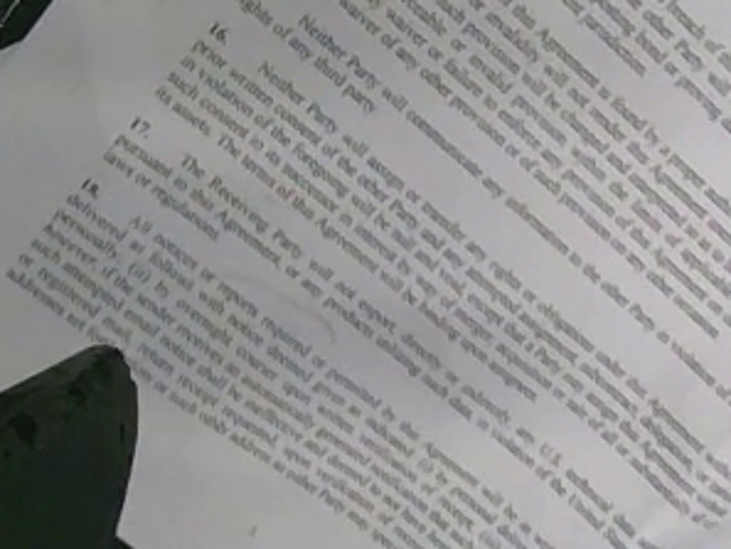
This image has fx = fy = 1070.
farther target (the point at 207,505, the point at 203,116)	the point at 207,505
measured depth of the point at 651,377	24.2 cm
the point at 274,513 depth value	25.8 cm
Distance (the point at 203,116, the point at 651,377)	11.6 cm
